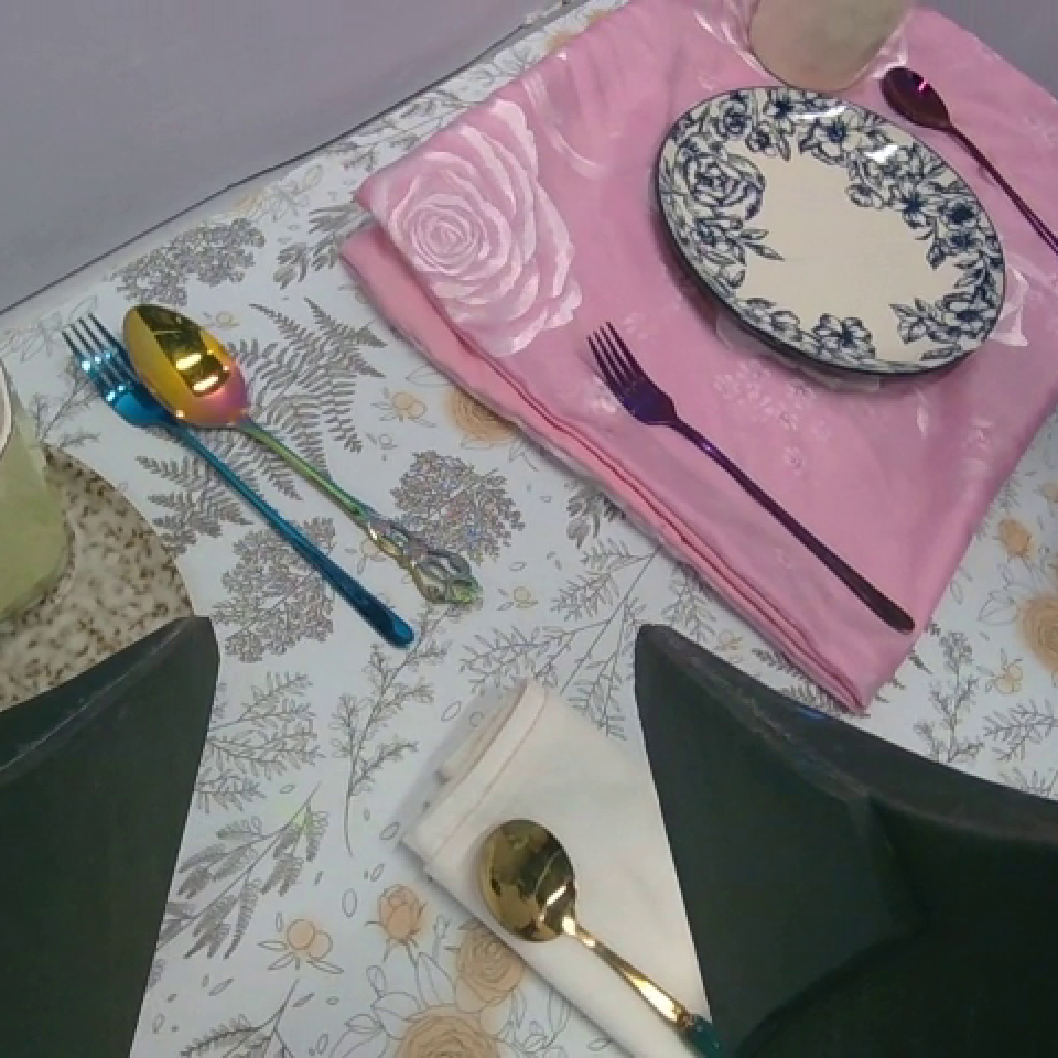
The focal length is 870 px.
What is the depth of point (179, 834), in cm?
13.2
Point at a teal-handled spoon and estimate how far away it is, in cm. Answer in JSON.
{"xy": [186, 364], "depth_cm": 38.9}
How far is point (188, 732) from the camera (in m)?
0.14
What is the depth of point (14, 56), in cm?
32.7
